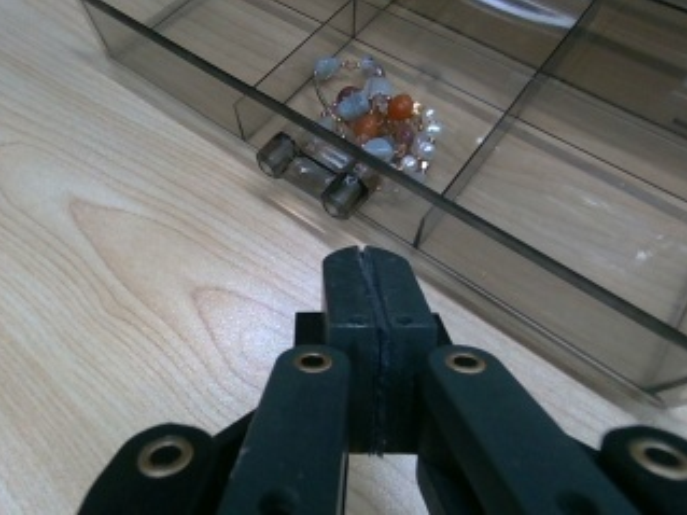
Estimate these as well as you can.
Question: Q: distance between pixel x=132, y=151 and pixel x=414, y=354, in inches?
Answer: 5.4 in

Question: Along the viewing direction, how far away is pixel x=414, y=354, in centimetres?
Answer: 6.7 cm

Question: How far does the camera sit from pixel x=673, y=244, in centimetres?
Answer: 15.0 cm

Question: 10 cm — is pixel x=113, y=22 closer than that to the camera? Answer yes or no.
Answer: No

